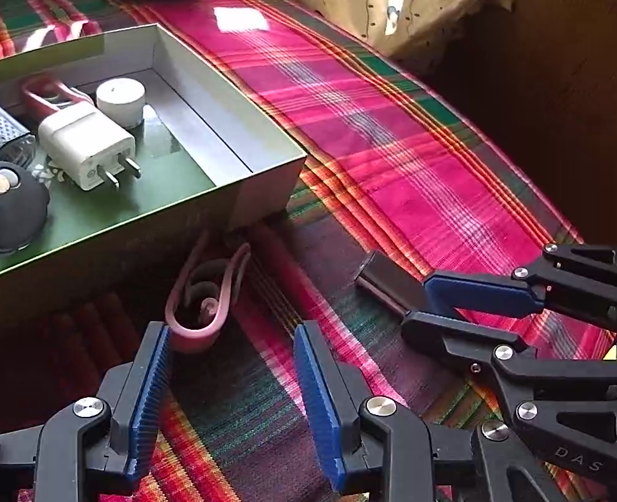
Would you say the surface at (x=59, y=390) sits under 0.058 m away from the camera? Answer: nope
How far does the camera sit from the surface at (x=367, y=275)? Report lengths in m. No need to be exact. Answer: 0.17 m
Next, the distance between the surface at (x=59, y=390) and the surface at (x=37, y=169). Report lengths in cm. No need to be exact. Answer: 11 cm
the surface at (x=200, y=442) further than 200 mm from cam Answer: nope
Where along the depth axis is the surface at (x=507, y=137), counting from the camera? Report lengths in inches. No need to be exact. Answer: 33 in
